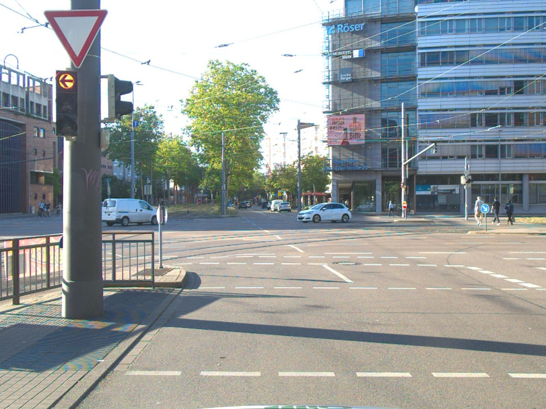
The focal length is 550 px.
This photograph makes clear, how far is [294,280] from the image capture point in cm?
1114

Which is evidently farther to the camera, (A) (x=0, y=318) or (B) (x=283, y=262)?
(B) (x=283, y=262)

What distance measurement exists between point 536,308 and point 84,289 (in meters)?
6.50

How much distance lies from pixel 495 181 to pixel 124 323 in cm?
5936

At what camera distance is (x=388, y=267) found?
13.1 meters

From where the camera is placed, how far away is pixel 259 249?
1863cm

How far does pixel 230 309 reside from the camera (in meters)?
8.04

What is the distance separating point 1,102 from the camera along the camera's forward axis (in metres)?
77.6

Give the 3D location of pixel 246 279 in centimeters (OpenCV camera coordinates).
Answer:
(-55, 146, 1124)

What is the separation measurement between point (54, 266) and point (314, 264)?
260 inches

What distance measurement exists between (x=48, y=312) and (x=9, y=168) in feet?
243

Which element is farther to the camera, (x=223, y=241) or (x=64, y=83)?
(x=223, y=241)

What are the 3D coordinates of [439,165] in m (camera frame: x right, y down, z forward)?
(18.11, -4.08, 59.89)

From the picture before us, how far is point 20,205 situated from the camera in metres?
79.1

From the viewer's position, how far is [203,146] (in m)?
66.8

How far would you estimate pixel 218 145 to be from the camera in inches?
2690

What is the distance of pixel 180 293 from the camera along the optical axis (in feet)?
30.8

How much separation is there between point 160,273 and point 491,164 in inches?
2151

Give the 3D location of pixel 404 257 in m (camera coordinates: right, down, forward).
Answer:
(3.77, 1.44, 15.72)

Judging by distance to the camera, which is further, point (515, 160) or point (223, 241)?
point (515, 160)

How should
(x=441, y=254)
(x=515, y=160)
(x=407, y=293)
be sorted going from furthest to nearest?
(x=515, y=160) > (x=441, y=254) > (x=407, y=293)

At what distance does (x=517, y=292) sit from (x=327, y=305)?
3822 millimetres

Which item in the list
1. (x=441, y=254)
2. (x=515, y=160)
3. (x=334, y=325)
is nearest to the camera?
(x=334, y=325)
